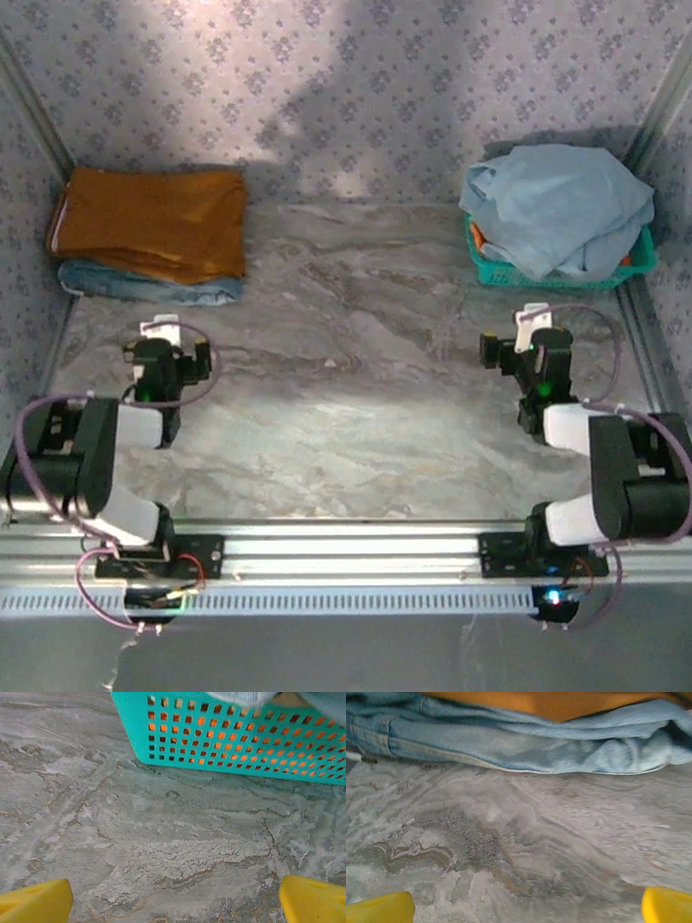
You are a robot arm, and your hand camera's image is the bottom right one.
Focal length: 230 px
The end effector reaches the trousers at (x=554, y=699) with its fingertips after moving 2.3 cm to the right, 7.7 cm up and 13.2 cm forward.
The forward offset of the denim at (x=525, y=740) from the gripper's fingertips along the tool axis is 14.6 cm.
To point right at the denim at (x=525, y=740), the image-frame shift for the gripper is up.
